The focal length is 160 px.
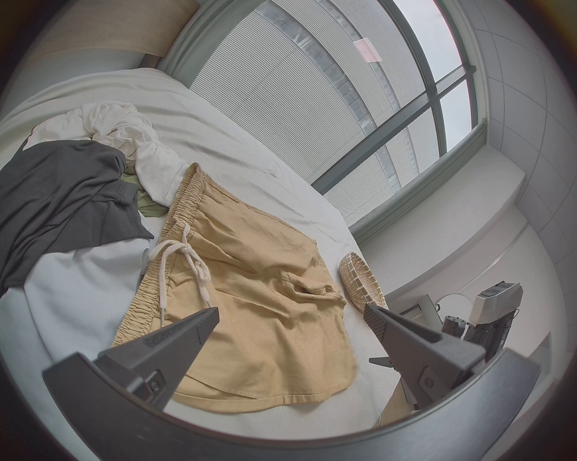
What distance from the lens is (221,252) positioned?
0.714ft

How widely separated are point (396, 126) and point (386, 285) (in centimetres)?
175.3

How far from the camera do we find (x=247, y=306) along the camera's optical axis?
228mm

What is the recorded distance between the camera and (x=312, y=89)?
87.2cm

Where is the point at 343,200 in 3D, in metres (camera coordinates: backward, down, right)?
(-1.568, -0.323, 0.589)

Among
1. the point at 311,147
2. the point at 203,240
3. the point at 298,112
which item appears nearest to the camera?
the point at 203,240

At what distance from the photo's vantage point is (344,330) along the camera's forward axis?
0.353m

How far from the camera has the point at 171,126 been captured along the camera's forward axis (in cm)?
32.8

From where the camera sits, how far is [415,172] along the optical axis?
4.785ft

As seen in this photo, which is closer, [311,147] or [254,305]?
[254,305]

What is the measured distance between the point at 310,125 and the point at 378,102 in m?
0.661

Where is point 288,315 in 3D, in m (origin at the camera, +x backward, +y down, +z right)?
(-0.257, 0.152, 0.002)

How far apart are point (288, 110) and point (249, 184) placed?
2.916ft

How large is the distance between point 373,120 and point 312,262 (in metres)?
1.432

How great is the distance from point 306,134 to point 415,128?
1132mm

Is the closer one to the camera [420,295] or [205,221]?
[205,221]

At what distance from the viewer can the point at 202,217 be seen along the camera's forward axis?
21.5cm

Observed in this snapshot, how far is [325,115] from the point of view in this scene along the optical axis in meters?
1.024

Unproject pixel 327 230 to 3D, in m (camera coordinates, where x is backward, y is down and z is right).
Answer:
(-0.808, 0.001, 0.212)

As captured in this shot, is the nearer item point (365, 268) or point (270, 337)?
point (270, 337)

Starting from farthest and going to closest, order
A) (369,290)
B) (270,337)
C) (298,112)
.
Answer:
1. (298,112)
2. (369,290)
3. (270,337)

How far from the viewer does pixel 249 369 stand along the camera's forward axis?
0.154 meters

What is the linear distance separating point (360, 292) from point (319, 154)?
47.15 inches
